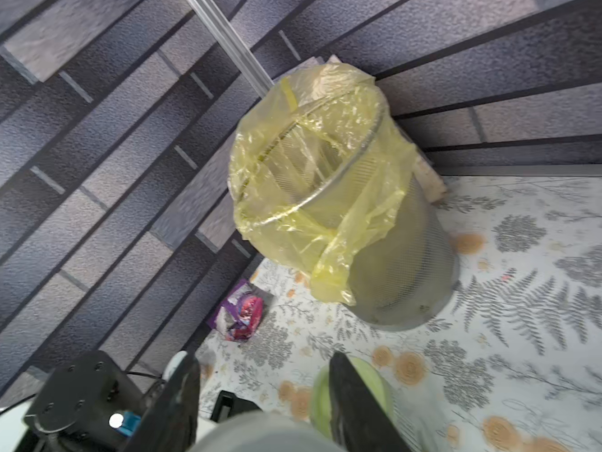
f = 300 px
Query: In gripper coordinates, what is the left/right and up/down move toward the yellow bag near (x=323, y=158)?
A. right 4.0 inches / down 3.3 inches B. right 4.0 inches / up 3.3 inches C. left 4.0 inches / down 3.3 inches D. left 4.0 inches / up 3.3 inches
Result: A.
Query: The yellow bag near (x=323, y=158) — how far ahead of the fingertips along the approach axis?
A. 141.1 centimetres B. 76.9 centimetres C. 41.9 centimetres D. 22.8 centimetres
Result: C.
